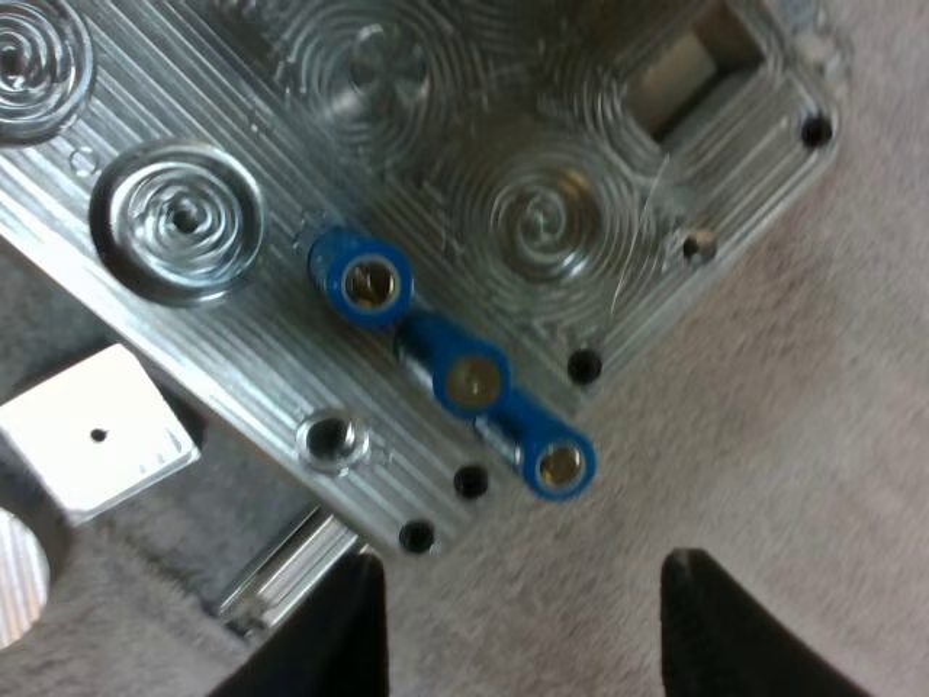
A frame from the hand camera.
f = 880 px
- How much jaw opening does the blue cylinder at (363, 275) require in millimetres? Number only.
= 19
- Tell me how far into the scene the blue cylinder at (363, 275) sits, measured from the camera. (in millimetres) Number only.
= 205
